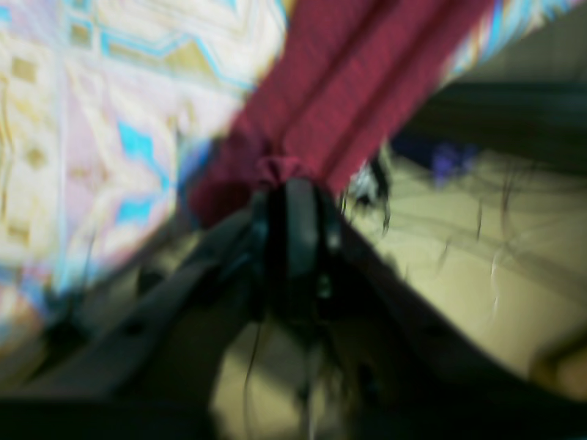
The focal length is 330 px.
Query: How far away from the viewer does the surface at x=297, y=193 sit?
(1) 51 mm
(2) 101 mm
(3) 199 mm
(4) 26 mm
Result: 2
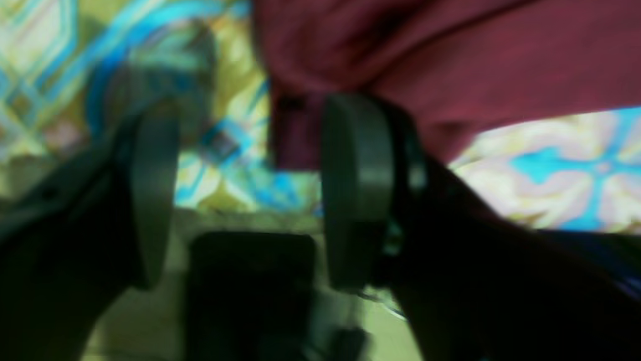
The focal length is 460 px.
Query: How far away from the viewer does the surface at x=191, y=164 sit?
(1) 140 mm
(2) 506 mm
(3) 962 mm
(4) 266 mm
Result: 1
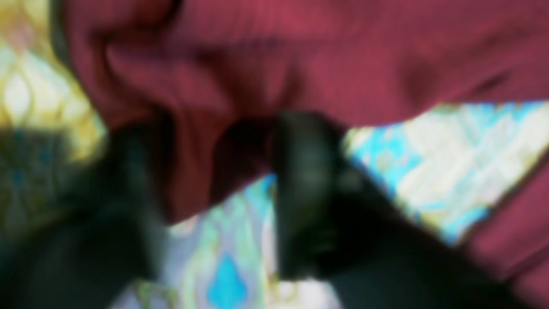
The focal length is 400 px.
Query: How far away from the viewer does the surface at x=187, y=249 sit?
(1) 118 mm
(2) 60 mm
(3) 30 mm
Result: 1
